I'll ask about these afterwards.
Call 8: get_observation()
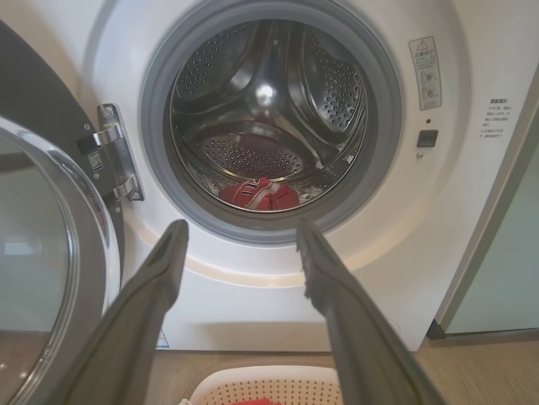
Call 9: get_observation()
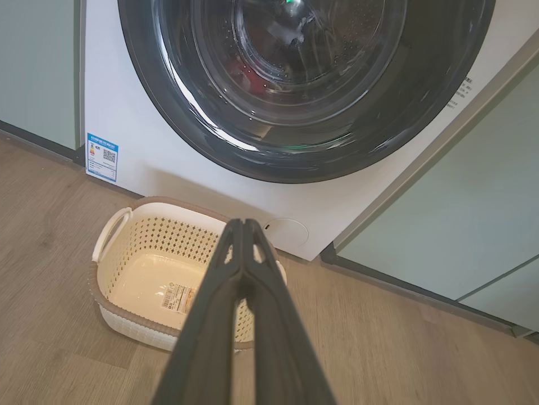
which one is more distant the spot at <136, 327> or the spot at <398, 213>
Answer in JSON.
{"answer": "spot at <398, 213>"}
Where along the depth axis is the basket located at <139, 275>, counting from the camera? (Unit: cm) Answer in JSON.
{"answer_cm": 53.5}
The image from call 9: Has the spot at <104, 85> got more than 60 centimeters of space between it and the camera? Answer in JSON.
{"answer": false}
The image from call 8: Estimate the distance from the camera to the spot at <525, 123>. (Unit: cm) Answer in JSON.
{"answer_cm": 34.1}
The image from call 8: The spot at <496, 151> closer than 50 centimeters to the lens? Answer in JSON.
{"answer": true}
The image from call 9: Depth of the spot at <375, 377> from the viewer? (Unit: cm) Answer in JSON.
{"answer_cm": 63.2}
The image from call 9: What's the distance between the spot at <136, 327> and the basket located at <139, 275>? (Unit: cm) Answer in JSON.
{"answer_cm": 18.8}
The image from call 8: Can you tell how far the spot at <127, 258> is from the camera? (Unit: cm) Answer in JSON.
{"answer_cm": 43.6}
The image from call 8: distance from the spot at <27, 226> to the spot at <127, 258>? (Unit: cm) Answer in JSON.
{"answer_cm": 20.7}
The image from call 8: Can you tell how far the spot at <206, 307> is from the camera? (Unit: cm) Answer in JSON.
{"answer_cm": 51.4}
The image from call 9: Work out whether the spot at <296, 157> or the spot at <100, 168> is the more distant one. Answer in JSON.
{"answer": "spot at <100, 168>"}
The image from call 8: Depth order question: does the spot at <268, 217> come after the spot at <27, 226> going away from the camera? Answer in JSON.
{"answer": true}
